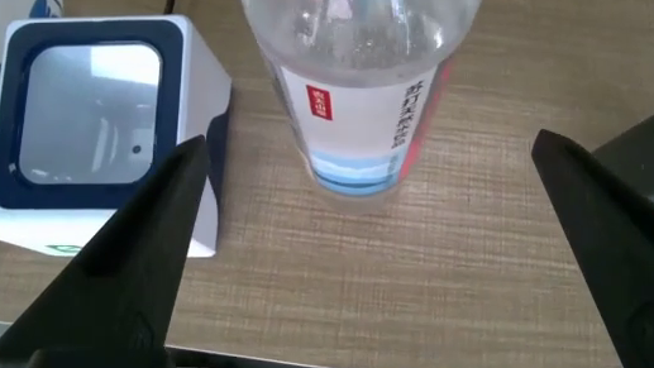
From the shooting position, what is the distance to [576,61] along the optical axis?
267 mm

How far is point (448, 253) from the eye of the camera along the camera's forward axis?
0.249 m

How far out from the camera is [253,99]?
11.13 inches

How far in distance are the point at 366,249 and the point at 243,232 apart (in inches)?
3.02

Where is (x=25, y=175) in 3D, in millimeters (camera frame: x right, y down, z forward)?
(-143, -4, 199)

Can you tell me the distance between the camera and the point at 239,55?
0.960ft

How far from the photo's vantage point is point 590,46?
269 mm

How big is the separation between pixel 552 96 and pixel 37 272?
0.351 m

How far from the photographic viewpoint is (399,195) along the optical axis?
0.259 m

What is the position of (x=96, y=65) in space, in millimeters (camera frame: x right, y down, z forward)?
(-119, -62, 213)

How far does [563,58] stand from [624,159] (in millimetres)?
100

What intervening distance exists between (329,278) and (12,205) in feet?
0.542

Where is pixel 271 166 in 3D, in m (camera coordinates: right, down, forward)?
(-0.036, -0.012, 0.270)

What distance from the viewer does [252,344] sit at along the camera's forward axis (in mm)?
242

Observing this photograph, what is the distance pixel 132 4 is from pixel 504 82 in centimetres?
27.5

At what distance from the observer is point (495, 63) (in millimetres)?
276

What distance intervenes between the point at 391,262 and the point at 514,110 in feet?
0.421

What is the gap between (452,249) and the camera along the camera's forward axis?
0.250 meters
